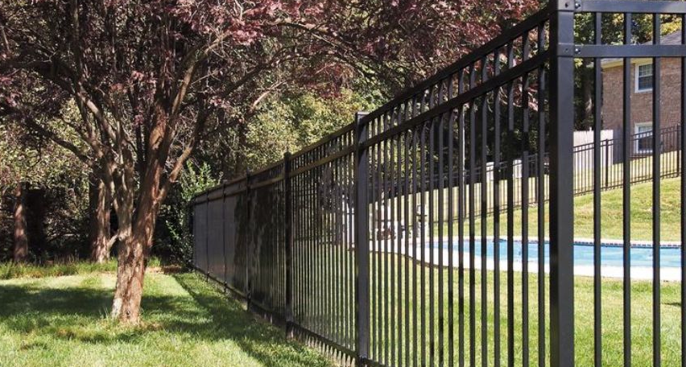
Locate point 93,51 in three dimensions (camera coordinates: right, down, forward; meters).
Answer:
(-2.89, -1.53, 8.56)

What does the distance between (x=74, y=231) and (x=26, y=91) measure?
19.6 metres

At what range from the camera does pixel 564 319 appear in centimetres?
261

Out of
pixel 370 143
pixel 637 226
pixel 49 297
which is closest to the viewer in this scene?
pixel 370 143

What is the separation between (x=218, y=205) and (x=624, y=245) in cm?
1093

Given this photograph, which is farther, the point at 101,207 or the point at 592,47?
the point at 101,207

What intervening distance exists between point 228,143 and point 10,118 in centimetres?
1201

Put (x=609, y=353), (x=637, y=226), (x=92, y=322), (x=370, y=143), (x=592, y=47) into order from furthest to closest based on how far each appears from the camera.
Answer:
(x=637, y=226) → (x=92, y=322) → (x=609, y=353) → (x=370, y=143) → (x=592, y=47)

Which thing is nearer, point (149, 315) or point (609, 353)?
point (609, 353)

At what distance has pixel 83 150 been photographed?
18170mm

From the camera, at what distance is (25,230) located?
2417 cm

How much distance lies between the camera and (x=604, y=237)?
1749 centimetres

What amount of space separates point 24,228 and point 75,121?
9.20m

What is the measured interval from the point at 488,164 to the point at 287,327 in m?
4.05

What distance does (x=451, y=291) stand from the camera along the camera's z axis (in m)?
3.59

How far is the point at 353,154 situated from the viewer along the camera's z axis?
18.1ft

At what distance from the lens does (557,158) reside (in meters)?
2.62

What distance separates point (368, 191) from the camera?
207 inches

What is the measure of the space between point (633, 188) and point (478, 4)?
1653cm

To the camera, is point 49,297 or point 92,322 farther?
point 49,297

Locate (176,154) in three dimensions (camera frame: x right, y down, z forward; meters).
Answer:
(-4.20, -0.72, 18.64)

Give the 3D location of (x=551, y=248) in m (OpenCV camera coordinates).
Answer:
(0.75, 0.23, 2.66)

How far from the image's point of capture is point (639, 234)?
57.7 ft
